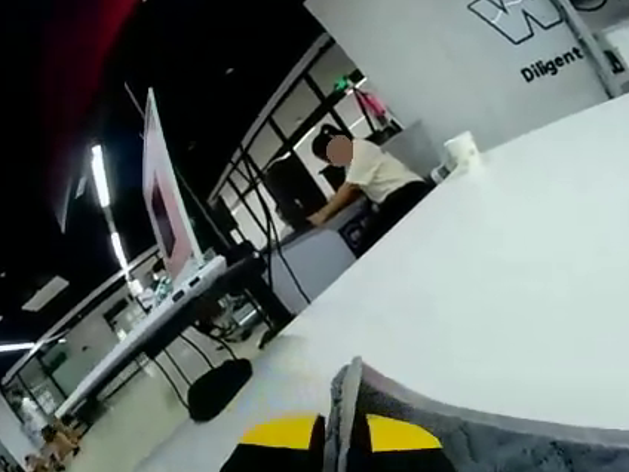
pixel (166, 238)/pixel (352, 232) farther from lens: Pixel (352, 232).
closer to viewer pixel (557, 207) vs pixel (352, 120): Pixel (557, 207).
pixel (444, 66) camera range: 6.5 feet.
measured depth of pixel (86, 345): 13.6 feet.
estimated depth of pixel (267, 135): 14.9 feet.
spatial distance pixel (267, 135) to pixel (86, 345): 15.2 feet.
